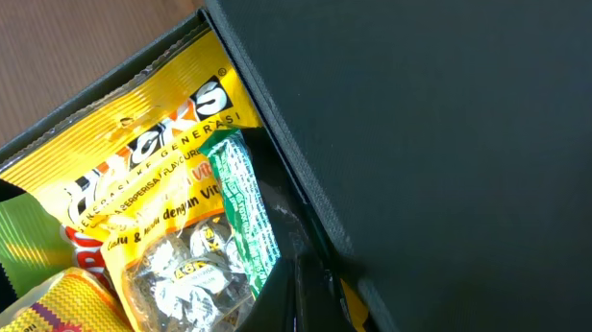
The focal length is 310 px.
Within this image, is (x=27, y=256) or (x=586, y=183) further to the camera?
(x=27, y=256)

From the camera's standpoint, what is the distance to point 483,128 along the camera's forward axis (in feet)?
0.388

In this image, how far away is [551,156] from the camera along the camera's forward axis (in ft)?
0.400

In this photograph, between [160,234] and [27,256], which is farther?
[27,256]

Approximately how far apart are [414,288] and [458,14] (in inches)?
4.33

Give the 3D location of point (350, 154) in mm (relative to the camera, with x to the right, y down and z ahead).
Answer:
(18, -4, 104)

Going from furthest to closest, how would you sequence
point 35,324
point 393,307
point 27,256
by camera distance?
point 27,256
point 35,324
point 393,307

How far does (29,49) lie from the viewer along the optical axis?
0.706 ft

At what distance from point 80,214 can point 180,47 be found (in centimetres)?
8.6

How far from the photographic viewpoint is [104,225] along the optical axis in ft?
0.442

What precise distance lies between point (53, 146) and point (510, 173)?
18.2 centimetres

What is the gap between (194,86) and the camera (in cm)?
13.2

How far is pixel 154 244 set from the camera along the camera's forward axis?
0.422ft

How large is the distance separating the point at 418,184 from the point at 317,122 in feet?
0.133

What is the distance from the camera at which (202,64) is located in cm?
12.5

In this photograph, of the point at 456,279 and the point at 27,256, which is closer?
the point at 456,279

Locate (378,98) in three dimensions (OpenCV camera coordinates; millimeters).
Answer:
(29, -24, 111)

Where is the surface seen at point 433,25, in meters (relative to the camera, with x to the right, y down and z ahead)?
(0.055, -0.056, 0.125)

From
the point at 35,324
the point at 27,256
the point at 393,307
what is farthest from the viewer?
the point at 27,256

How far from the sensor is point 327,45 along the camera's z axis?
0.367ft

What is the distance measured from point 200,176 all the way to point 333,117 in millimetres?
56

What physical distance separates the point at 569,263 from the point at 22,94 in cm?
32.1

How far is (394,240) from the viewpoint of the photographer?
0.100 meters
